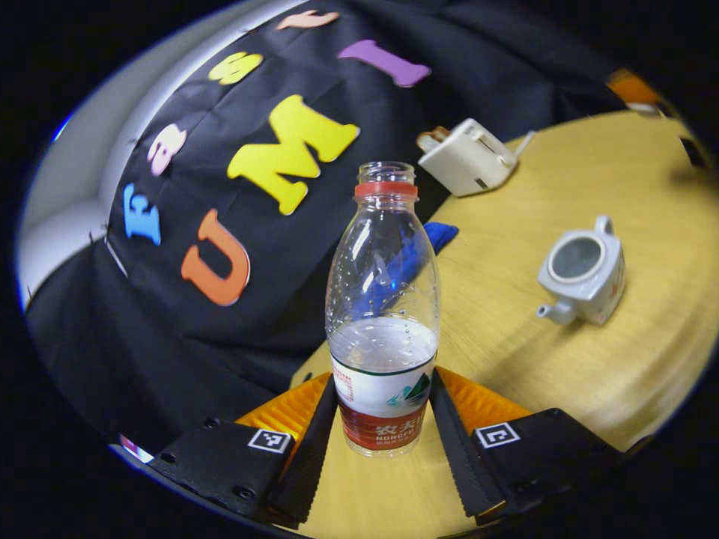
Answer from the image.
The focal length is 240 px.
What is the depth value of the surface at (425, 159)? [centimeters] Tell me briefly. Seen from the camera, the surface at (425, 159) lies at a depth of 48.5 cm.
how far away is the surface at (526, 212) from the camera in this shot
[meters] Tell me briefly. The camera sees the surface at (526, 212) at a depth of 0.280 m.
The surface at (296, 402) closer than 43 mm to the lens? nope
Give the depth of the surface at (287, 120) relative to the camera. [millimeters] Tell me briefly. The surface at (287, 120) has a depth from the camera of 526 mm.
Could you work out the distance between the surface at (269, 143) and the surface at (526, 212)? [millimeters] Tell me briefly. The distance of the surface at (269, 143) from the surface at (526, 212) is about 642 mm.
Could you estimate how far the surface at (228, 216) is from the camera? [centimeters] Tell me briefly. The surface at (228, 216) sits 62.4 cm from the camera.
